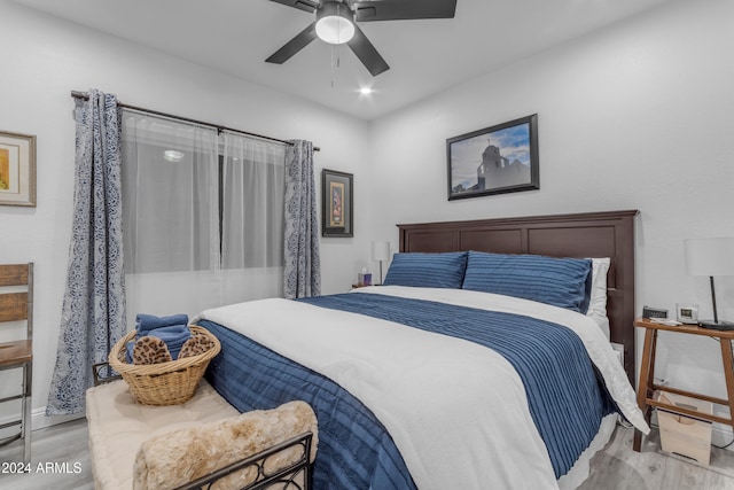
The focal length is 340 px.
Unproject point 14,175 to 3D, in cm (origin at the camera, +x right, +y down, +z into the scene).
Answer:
(-226, -45, 221)

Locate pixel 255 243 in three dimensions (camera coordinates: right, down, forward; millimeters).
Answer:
(-1060, -11, 3264)

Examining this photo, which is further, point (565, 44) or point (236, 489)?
point (565, 44)

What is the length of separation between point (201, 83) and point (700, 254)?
12.2 ft

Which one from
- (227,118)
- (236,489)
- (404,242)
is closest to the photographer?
(236,489)

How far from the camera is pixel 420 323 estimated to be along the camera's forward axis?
1661mm

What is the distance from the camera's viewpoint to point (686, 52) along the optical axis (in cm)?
216

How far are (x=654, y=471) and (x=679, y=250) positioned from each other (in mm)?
1278

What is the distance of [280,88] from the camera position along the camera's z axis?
3484 mm

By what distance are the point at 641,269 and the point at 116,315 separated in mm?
3587

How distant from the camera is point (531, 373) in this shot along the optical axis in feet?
4.03

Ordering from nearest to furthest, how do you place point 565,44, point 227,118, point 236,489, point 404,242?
point 236,489 → point 565,44 → point 227,118 → point 404,242

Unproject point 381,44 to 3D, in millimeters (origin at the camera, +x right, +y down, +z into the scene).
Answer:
(112, -1564, 2684)

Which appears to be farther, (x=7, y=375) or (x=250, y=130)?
(x=250, y=130)

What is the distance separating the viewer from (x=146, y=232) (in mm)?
2662

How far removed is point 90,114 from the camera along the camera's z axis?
236cm

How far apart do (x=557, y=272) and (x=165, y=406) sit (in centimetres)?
225

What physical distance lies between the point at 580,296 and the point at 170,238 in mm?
3002

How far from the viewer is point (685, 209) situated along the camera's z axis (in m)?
2.14

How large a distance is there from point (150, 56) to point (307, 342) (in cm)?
279

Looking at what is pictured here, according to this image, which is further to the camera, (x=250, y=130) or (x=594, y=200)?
(x=250, y=130)

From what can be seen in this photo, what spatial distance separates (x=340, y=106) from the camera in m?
3.88

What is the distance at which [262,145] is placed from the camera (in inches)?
132
